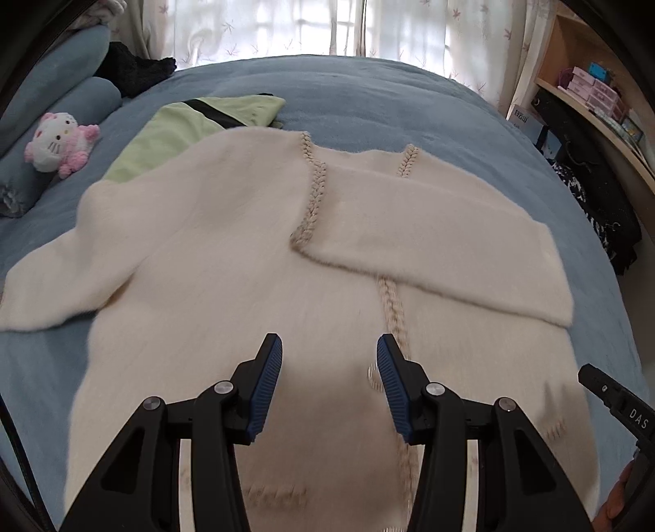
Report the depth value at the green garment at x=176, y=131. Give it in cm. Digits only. 30.9
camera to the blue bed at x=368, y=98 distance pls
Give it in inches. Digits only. 18.9
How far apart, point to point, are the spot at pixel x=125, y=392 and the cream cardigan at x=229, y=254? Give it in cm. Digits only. 16.2
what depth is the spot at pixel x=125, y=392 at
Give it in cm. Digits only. 14.3
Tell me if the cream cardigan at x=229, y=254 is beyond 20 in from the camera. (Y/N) N.
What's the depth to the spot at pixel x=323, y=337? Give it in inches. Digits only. 7.5
